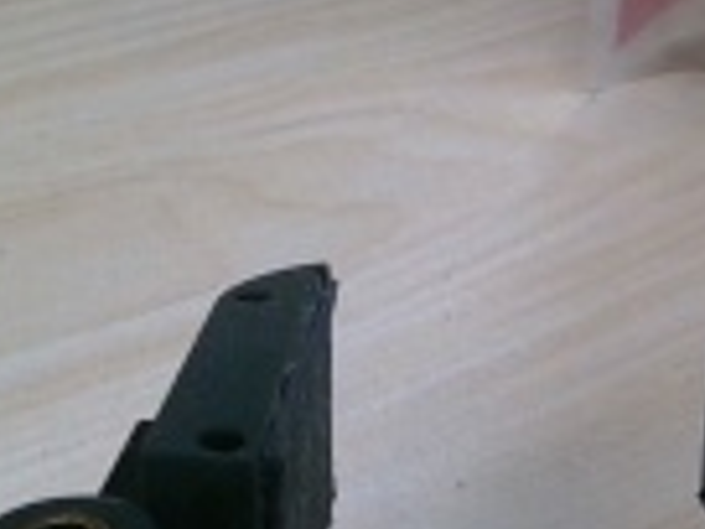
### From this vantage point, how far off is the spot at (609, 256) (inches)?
7.4in

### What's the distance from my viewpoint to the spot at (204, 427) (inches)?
3.2in

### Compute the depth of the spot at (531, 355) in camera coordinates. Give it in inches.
6.9in

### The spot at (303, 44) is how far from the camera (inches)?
8.8in

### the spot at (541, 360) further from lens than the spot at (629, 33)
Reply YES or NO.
NO

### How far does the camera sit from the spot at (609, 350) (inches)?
6.9in

